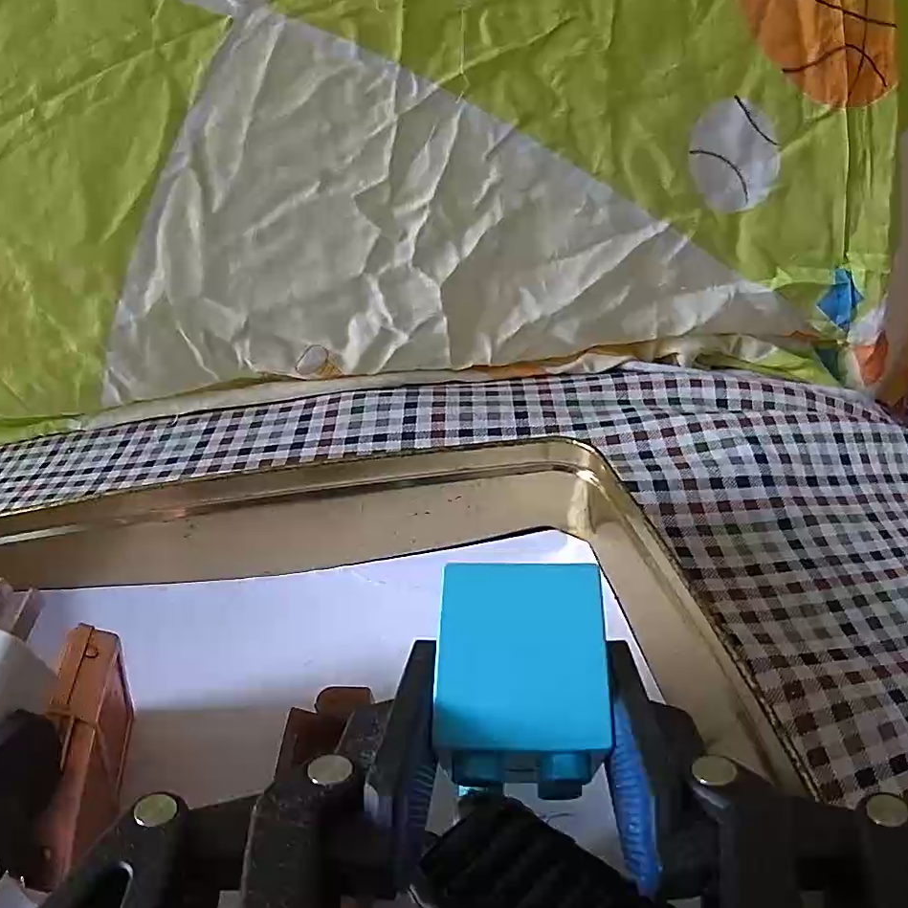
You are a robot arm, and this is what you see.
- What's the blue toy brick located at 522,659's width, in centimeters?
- Best guess: 3.1 cm.
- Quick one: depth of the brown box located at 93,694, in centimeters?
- The depth is 11.2 cm.
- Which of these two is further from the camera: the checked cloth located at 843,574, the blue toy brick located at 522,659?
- It would be the checked cloth.
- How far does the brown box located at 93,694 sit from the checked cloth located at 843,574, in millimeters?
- They're about 265 mm apart.
